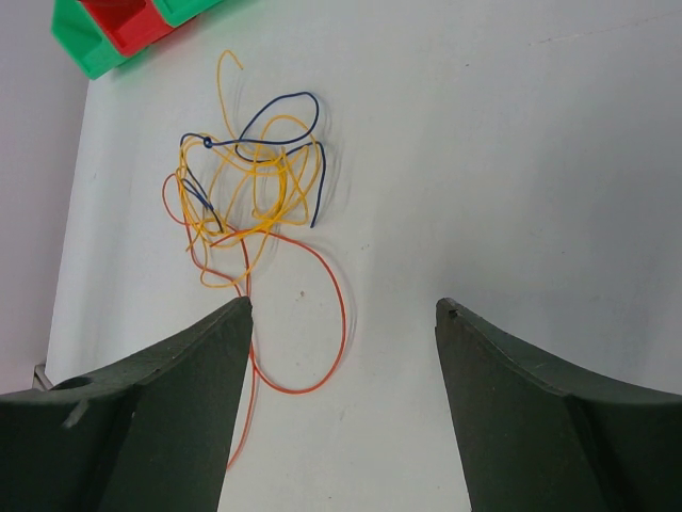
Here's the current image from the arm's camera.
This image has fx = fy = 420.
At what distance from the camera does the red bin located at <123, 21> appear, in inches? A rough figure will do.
Depth: 18in.
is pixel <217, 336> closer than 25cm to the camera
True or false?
true
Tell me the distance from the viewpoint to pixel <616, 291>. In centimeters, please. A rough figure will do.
That's 16cm.
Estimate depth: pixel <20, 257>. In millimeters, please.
Roughly 654mm from the viewpoint.
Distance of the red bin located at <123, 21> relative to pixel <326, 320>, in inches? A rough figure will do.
They're about 17in apart.
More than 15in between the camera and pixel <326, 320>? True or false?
false
